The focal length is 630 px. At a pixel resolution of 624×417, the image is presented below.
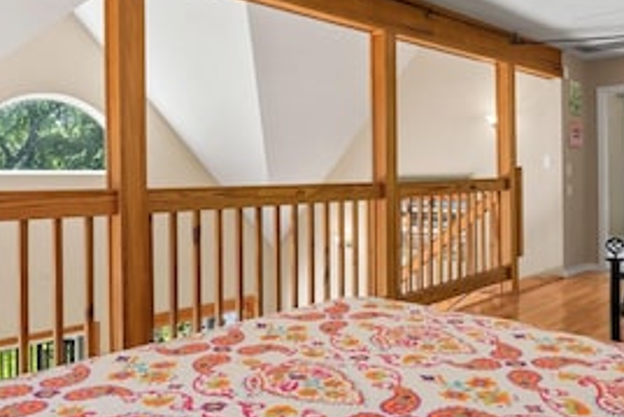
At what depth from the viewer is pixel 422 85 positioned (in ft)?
22.4

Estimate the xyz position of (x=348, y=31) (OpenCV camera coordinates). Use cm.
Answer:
(30, -139, 485)

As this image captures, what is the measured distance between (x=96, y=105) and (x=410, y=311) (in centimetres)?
493

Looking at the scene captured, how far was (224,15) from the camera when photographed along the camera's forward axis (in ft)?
14.4

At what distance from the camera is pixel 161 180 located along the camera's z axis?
6.59 meters

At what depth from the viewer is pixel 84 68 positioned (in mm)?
6089

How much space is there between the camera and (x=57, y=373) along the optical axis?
1511 millimetres

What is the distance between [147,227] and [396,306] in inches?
60.3

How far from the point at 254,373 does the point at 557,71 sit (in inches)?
226

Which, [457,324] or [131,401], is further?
[457,324]

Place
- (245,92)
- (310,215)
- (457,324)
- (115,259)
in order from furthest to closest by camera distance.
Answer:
(245,92)
(310,215)
(115,259)
(457,324)

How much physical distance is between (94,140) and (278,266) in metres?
3.09

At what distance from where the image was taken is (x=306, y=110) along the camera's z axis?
17.5ft

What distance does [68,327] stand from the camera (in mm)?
5624

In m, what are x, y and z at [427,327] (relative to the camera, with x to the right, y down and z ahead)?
(0.32, 0.32, 1.73)

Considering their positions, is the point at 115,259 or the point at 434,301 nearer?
the point at 115,259

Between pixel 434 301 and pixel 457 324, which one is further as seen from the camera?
pixel 434 301

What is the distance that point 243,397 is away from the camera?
50.5 inches

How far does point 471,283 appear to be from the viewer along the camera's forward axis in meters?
5.30

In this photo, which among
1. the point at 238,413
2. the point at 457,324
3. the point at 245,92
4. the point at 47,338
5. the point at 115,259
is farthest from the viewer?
the point at 47,338

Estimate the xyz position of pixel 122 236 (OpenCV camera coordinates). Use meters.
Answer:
(-0.85, 0.12, 3.01)

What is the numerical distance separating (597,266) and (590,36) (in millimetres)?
2676

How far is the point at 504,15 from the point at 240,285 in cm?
314
